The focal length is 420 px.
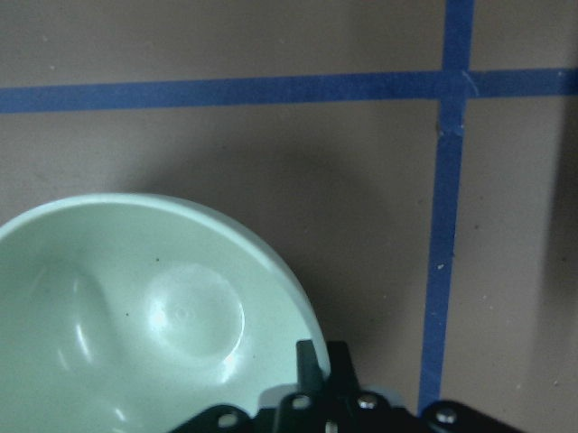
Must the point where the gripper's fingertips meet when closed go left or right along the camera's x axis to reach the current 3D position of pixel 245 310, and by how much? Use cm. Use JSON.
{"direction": "left", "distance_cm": 3.2}

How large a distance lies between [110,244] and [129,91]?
0.063 m

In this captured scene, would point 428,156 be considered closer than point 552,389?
Yes

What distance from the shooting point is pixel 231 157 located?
6.74 inches

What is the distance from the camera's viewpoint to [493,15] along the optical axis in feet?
0.490

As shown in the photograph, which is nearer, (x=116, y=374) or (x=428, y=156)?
(x=428, y=156)

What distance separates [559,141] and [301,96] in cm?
10.0

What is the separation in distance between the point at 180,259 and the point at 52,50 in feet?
0.319

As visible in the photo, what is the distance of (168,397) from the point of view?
0.197 meters

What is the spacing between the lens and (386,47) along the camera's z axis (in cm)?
15.5

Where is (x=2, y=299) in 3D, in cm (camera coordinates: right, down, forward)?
(-11.7, 3.4, 16.9)

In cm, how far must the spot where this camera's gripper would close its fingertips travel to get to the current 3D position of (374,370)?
4.6

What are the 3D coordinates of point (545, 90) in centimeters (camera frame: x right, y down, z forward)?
(9.4, -4.7, 15.6)

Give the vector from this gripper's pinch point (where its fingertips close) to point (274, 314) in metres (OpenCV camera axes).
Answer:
(-0.019, -0.016, 0.019)

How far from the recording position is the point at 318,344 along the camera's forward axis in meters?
0.135

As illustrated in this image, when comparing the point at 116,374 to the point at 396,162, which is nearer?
the point at 396,162

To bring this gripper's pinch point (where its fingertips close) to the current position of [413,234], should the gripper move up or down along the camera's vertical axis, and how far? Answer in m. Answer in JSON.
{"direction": "up", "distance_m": 0.050}

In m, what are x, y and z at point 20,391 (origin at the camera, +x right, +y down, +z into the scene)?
(-0.111, 0.072, 0.170)

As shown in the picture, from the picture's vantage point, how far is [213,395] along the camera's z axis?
199 millimetres

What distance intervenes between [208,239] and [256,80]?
6.6cm

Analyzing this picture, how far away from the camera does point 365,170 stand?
0.554 feet

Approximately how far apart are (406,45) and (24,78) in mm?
150

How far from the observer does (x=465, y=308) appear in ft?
0.601

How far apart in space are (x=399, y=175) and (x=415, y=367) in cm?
9.1

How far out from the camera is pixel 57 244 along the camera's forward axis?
17.4 centimetres
